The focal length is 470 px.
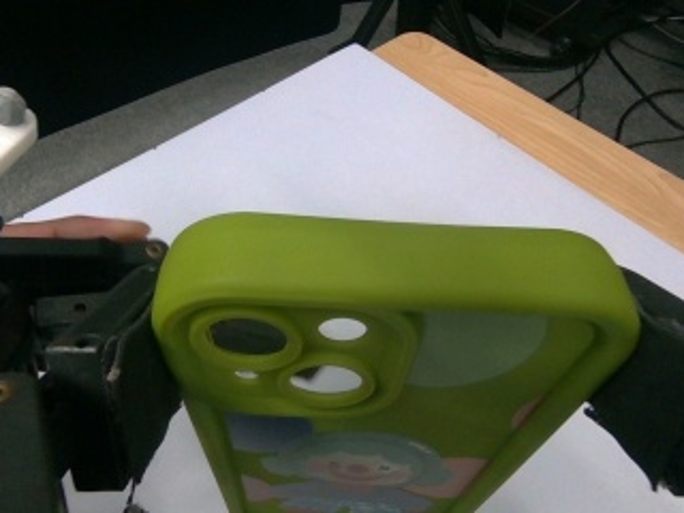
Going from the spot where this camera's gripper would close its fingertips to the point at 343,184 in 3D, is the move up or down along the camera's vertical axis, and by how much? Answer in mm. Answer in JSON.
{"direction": "up", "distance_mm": 67}

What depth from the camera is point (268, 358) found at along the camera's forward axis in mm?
78

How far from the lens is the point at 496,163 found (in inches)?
16.09

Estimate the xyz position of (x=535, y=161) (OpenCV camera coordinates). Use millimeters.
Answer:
(169, -83, 411)

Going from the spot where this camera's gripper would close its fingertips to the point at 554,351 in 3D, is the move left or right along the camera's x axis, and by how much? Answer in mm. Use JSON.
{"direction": "right", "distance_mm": 29}

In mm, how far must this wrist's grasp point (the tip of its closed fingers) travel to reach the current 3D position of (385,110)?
370

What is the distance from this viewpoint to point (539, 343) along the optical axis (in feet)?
0.244

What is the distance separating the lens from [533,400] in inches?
3.44

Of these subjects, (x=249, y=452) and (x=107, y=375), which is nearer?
(x=107, y=375)

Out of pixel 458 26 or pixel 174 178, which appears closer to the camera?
pixel 174 178

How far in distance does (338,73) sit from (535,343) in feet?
1.495

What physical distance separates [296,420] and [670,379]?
0.208 ft

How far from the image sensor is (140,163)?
40.9 centimetres

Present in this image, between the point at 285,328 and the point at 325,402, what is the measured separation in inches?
0.91

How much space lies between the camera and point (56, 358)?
0.061m

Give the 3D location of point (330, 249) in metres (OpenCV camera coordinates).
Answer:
(-0.002, -0.001, 0.068)

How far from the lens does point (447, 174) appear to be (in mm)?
402

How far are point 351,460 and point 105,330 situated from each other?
7.0cm

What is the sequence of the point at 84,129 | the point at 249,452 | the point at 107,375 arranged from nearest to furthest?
the point at 107,375 → the point at 249,452 → the point at 84,129

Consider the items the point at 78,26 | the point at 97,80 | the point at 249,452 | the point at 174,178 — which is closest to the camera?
the point at 249,452

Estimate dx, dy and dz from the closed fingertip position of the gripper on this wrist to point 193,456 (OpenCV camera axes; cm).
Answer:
(-9.6, 11.5, 16.6)

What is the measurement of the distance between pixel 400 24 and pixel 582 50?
58.8 cm

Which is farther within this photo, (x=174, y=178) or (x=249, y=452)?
(x=174, y=178)

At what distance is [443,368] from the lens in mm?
80

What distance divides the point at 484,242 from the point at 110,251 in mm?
119

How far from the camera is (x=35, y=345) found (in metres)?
0.119

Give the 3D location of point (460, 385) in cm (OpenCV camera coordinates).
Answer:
(2.1, 2.3, 8.4)
